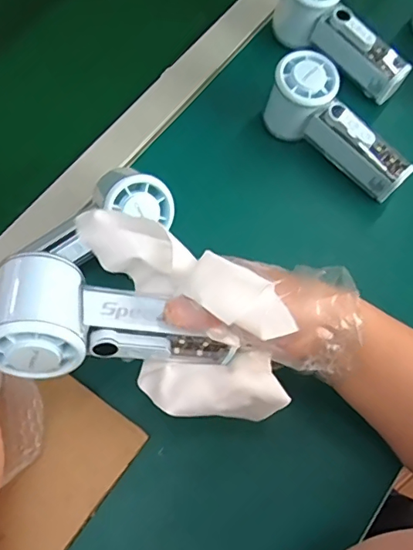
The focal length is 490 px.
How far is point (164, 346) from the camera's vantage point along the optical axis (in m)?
0.296

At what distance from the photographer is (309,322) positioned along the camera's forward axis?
0.978 feet

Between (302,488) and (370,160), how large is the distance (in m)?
0.292

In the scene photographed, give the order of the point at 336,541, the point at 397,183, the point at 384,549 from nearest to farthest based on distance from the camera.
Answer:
the point at 384,549 < the point at 336,541 < the point at 397,183

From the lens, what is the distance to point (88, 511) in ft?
1.099

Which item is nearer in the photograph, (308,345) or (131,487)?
(308,345)

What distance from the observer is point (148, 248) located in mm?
304

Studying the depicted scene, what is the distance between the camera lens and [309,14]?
519 millimetres

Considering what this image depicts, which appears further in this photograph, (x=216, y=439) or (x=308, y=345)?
(x=216, y=439)

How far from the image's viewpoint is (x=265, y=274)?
319 millimetres

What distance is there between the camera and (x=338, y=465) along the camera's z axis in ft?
1.247

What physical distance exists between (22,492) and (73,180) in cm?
27.7

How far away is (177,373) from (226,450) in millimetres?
122

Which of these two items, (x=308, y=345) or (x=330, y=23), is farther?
(x=330, y=23)

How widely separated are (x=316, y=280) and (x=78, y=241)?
0.158 metres

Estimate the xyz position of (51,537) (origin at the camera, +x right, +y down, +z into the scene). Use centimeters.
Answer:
(-11.1, 18.8, 32.3)

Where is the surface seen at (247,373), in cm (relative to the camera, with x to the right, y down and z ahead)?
(2.6, 6.5, 31.4)

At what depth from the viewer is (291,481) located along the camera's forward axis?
1.260 feet

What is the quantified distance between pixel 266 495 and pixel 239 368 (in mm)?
139

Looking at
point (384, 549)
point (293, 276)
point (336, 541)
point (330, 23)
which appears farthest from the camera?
point (330, 23)

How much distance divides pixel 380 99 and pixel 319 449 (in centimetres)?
34.8

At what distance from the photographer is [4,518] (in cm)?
31.9

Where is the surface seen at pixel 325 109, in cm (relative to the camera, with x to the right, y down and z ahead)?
(10.4, -14.4, 46.3)
